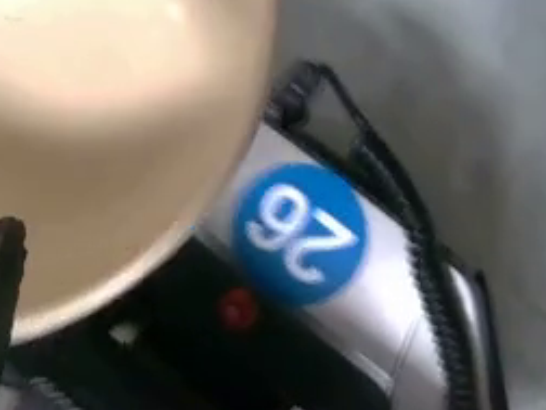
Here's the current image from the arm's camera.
Which is nearest the camera out of the point at (300, 3) and the point at (354, 363)? point at (354, 363)
Check whether the distance from the camera to the point at (538, 74) exceeds 400 mm. Return a boolean. True
What's the distance to the point at (378, 42) from the camera position in millimeters? A rough figure will do. Digits only. 713
what is distance of the point at (258, 395) to the camera
Measure in millimeters. A rough figure will do. Digits only. 550
From this vantage point, how far off is the point at (328, 111) in millimeters? A rough figure will do. Digits only. 533
How far is the point at (300, 3) from the point at (258, 395) in millimeters? A rough figure will do. Digits only. 395
